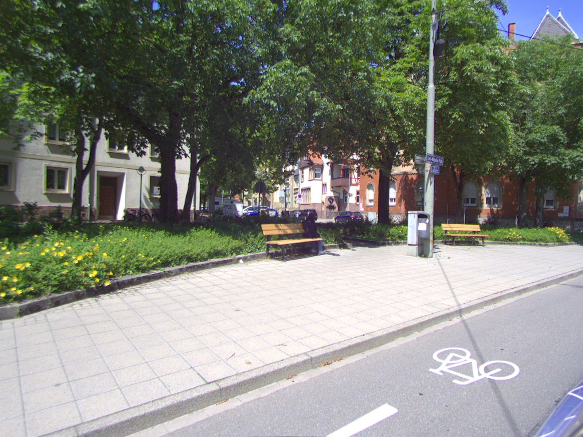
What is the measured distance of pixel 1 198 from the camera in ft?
68.1

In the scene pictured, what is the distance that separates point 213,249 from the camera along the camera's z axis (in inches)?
310

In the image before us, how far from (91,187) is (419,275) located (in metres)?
23.8

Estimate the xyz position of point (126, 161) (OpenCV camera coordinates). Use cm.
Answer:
(-1199, -400, 2625)

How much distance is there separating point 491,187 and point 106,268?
123 ft

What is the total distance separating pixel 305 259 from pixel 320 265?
76 centimetres

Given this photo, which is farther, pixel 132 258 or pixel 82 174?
pixel 82 174

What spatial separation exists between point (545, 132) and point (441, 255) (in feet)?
41.1

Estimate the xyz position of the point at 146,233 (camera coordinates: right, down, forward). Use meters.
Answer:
(-3.17, 0.32, 7.89)

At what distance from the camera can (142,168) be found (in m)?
26.9

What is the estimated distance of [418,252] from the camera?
11.0 metres

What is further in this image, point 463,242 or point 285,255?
point 463,242

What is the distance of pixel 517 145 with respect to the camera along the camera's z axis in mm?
20054

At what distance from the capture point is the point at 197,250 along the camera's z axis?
7387 mm

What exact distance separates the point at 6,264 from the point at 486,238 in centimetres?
1696

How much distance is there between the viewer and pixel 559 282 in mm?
8304

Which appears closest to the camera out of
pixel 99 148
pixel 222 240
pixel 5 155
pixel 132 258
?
pixel 132 258

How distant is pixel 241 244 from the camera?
28.8ft

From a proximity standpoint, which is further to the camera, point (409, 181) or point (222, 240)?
point (409, 181)

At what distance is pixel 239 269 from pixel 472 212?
112 ft

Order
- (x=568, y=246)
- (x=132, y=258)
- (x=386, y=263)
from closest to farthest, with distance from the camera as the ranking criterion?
1. (x=132, y=258)
2. (x=386, y=263)
3. (x=568, y=246)

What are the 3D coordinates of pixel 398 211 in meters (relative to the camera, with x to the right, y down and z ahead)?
(10.88, -0.67, 36.72)

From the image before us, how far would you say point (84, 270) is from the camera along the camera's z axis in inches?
205
